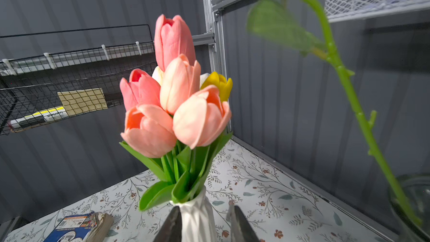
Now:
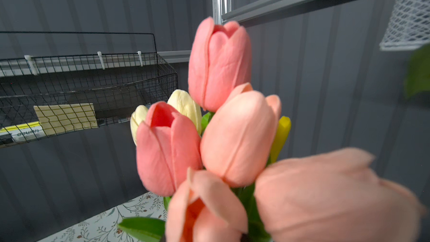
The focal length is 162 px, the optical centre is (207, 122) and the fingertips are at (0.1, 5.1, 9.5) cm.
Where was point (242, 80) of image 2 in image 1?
[184, 54]
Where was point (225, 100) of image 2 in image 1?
[168, 64]
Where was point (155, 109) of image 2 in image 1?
[133, 73]
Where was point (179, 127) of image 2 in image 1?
[143, 81]
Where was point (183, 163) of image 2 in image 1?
[146, 101]
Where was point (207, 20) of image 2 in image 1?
[162, 19]
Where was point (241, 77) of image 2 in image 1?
[183, 51]
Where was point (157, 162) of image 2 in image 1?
[131, 100]
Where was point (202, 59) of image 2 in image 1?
[158, 42]
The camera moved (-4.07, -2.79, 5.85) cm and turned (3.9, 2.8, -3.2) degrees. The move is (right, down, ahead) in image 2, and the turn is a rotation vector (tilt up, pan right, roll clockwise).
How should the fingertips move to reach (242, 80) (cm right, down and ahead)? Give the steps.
Match in image 1: (184, 54)
Lens distortion: small
Corrected for the turn = (184, 54) rotated by (-3.9, -2.8, 3.2) degrees = (180, 65)
Parallax in x = 180 - 242 = -62 px
Pixels from centre = 180 - 207 = -27 px
Depth = (focal length * move right - pixels from centre * move ahead) / parallax = (162 * (-4.07) - (-27) * 5.85) / (-62) = (-659.34 - (-157.95)) / (-62) = -501.39 / (-62) = 8.1 cm
Right of the camera ~ 1.7 cm
Down from the camera ~ -1.9 cm
Offset = (right, down, depth) - fingertips = (1.7, -1.9, 8.1) - (0.1, 5.1, 9.5) = (1.6, -7.0, -1.4) cm
If I closed now, would that point be between the fingertips? no
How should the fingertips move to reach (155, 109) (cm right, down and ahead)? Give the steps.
Match in image 1: (133, 73)
Lens distortion: small, but non-square pixels can throw off triangulation
Estimated depth ~ 8.2 cm
Right of the camera = (x - centre x) * depth / focal length = (155 - 207) * 8.2 / 162 = -2.6 cm
Down from the camera = (y - centre y) * depth / focal length = (109 - 122) * 8.2 / 162 = -0.7 cm
Offset = (right, down, depth) - fingertips = (-2.6, -0.7, 8.2) - (0.1, 5.1, 9.5) = (-2.7, -5.8, -1.3) cm
If I closed now, would that point be between the fingertips? no
